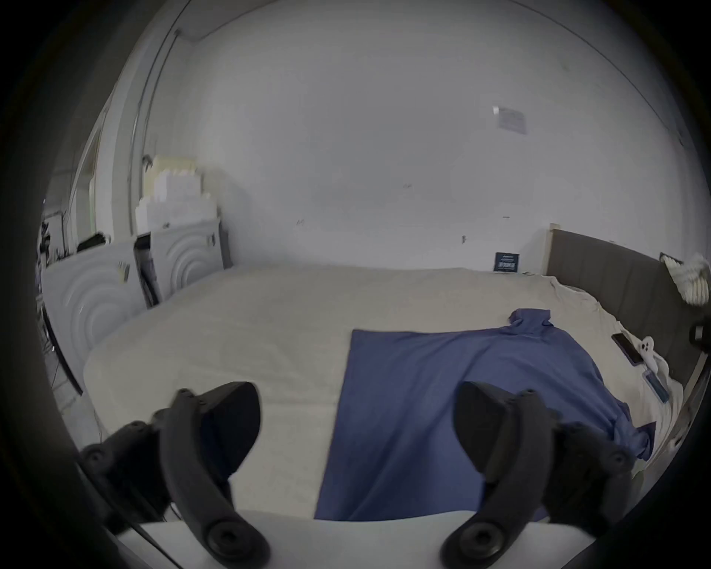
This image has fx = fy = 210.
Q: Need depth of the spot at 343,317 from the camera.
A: 632 millimetres
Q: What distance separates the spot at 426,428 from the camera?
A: 275 millimetres
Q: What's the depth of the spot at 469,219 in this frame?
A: 1052 millimetres
